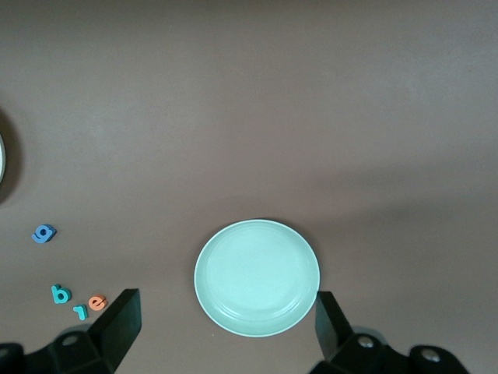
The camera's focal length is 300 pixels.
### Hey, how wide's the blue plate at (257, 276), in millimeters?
197 millimeters

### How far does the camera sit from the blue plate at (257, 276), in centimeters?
49.6 centimeters

